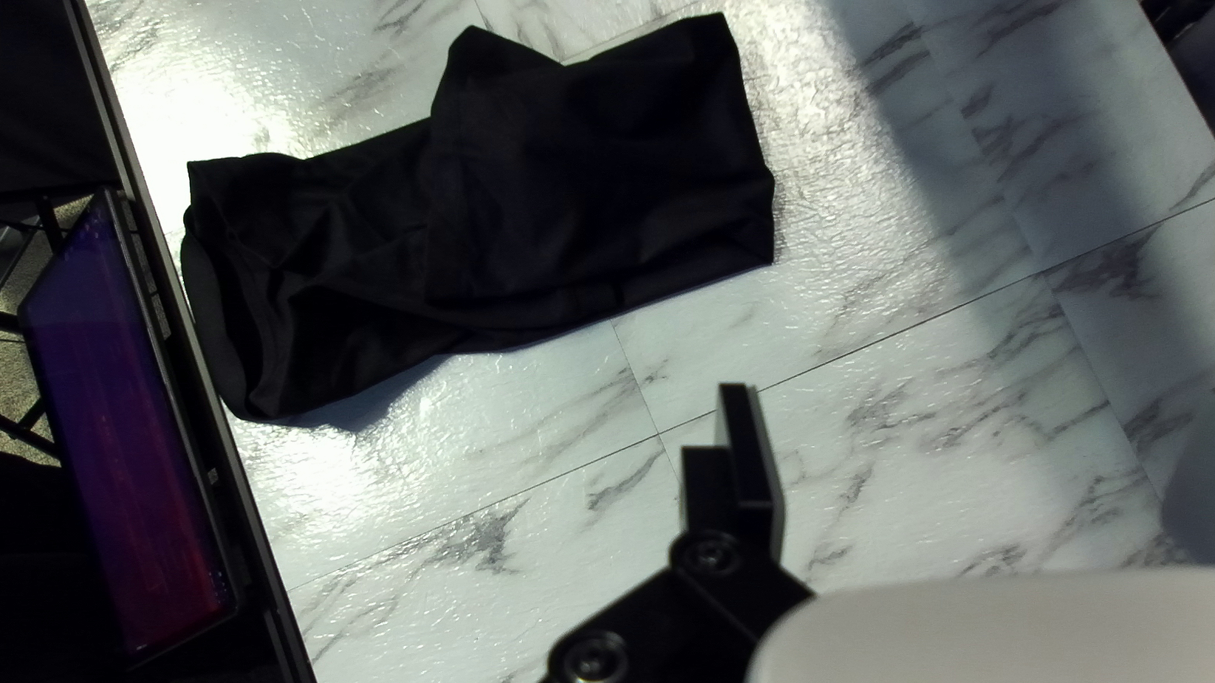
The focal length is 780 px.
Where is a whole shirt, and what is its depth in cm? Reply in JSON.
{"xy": [594, 192], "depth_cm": 56.1}
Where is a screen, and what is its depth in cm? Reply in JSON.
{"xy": [128, 443], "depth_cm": 61.7}
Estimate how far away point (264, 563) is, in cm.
59.0
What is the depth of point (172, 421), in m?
0.603
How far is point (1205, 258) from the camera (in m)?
0.561
